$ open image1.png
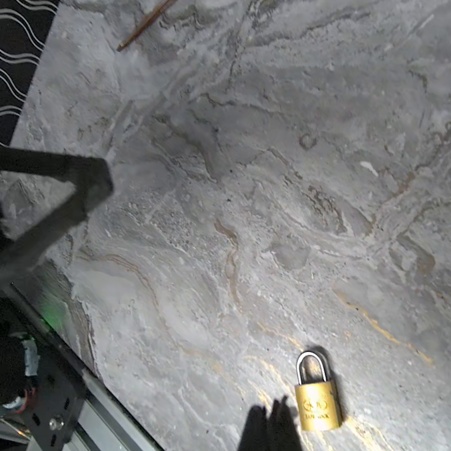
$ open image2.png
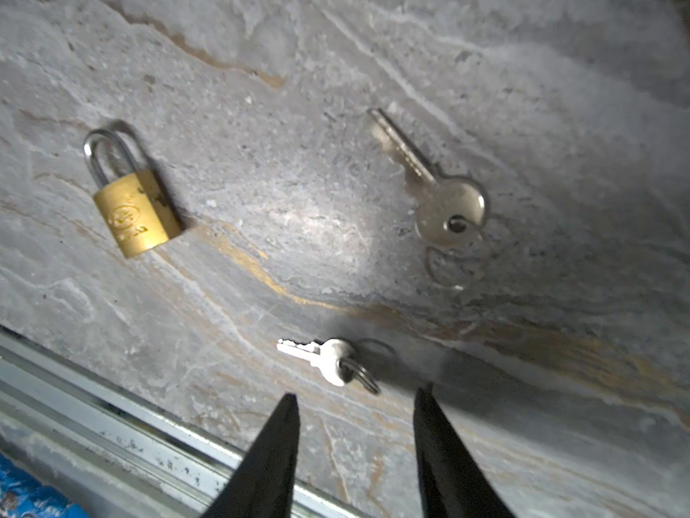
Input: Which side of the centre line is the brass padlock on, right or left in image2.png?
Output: left
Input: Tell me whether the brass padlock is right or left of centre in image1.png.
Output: right
